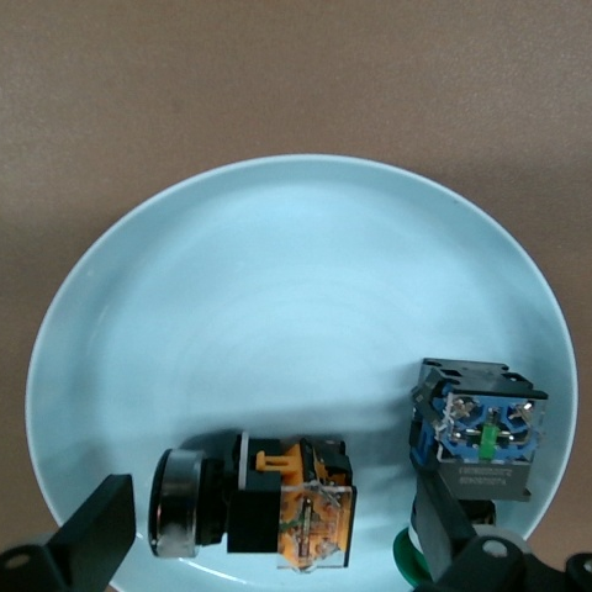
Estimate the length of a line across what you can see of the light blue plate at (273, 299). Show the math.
Physical size ≈ 18.1 cm
Edges: (30, 373), (575, 373)
Size in the image = 575 - 30 = 545 px
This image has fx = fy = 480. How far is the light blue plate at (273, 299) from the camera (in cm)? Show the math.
Distance = focal length * physical size / size in the image = 480 * 18.1 / 545 = 15.9 cm
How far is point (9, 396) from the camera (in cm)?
17.5
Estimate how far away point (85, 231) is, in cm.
16.1
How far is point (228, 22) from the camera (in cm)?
14.7
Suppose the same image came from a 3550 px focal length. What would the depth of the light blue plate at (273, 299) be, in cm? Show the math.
Distance = focal length * physical size / size in the image = 3550 * 18.1 / 545 = 117.9 cm
